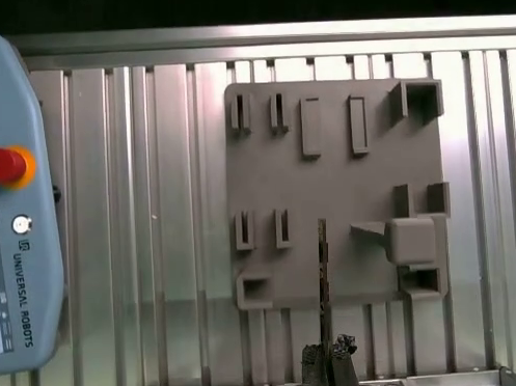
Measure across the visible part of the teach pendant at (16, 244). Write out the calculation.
Real size ≈ 28.1 cm
Endpoints: (16, 51), (16, 371)
Apparent size = 371 - 51 = 320 px
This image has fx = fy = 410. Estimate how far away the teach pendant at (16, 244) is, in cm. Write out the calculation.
Distance = focal length * real size / apparent size = 410 * 28.1 / 320 = 36.0 cm
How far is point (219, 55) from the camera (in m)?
0.405
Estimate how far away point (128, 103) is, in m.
0.400
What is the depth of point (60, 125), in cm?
39.2
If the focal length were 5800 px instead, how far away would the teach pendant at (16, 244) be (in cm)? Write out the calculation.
Distance = focal length * real size / apparent size = 5800 * 28.1 / 320 = 509.3 cm
